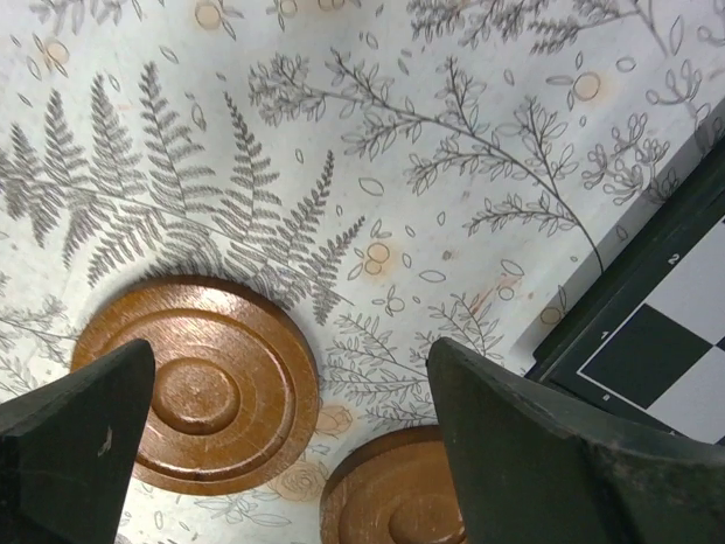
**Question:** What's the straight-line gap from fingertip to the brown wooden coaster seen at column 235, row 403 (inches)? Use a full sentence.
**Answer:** The straight-line distance between the gripper tips and the brown wooden coaster seen at column 235, row 403 is 3.5 inches.

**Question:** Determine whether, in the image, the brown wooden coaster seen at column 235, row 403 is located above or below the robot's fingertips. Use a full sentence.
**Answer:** The brown wooden coaster seen at column 235, row 403 appears below the robot's fingertips in the image.

